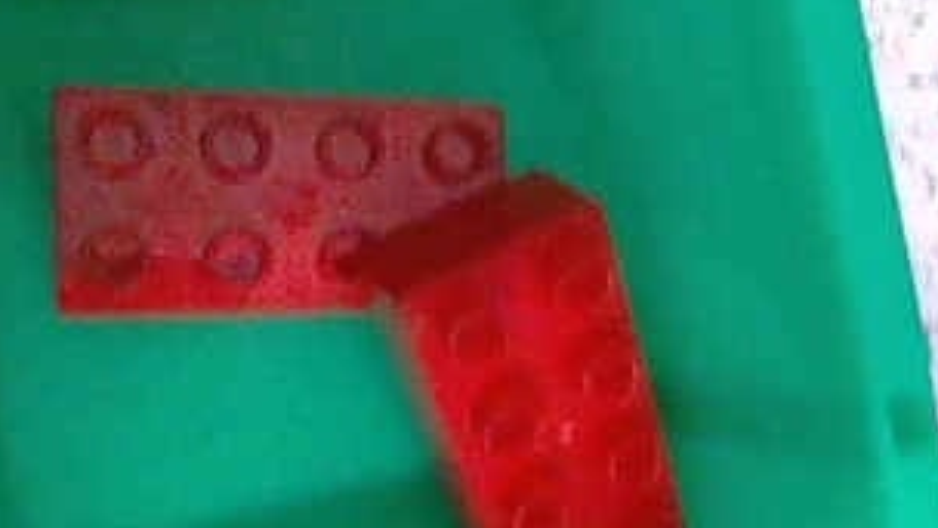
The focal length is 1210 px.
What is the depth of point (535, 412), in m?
0.170
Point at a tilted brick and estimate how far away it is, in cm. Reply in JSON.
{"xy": [535, 396], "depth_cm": 17.0}
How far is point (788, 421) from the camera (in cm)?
16.8
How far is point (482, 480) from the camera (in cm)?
17.2
